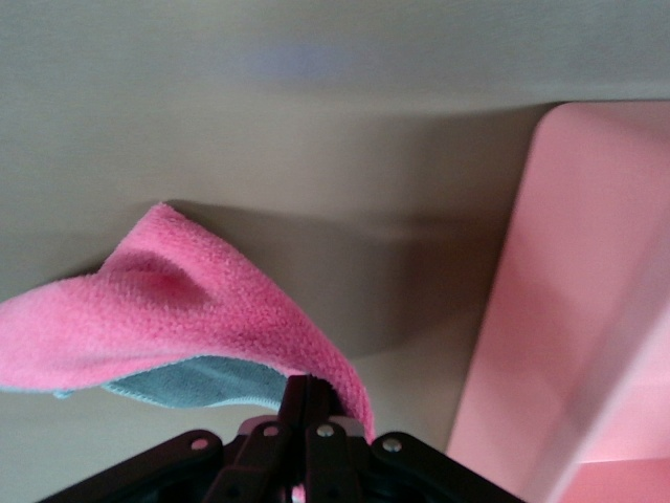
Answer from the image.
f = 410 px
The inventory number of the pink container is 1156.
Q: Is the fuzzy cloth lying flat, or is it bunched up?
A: Bunched up and folded over
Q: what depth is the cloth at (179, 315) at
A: 16.6 cm from the camera.
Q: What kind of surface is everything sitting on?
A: A plain, smooth greyish surface
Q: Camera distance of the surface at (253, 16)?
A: Somewhere near 14.9 cm.
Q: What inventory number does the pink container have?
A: The pink container's inventory number is 1156.
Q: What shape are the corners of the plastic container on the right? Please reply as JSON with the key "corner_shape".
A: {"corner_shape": "rounded"}
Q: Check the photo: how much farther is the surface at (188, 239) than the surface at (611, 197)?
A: It's 4.7 cm farther away.
